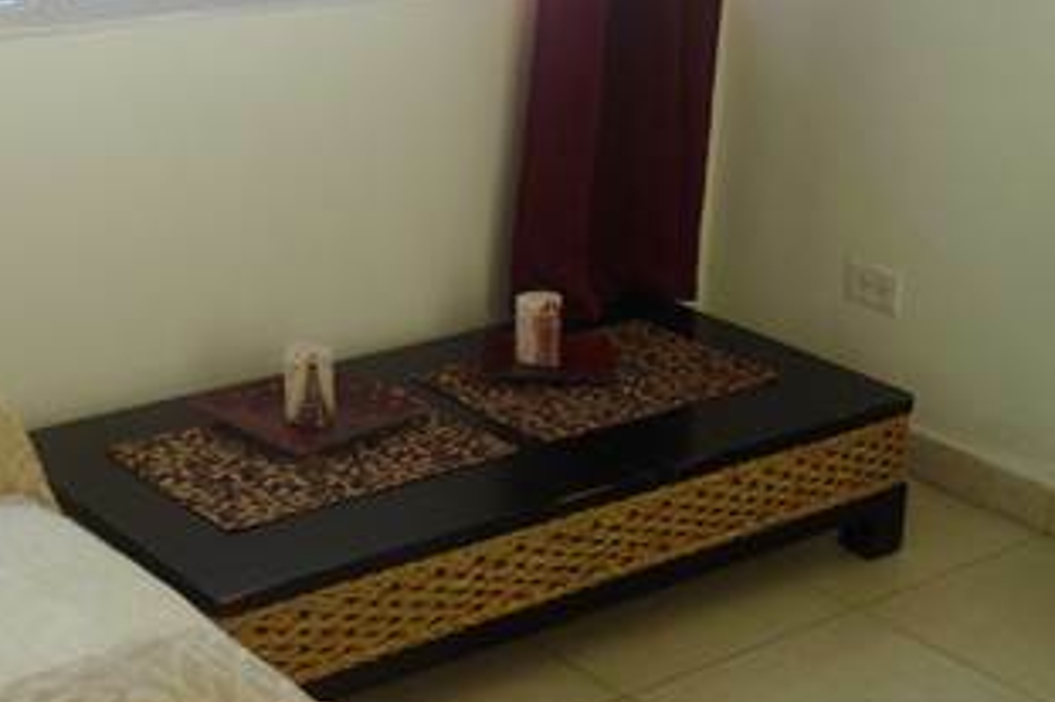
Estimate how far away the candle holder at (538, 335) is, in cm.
299.6
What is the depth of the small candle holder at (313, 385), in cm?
273.5
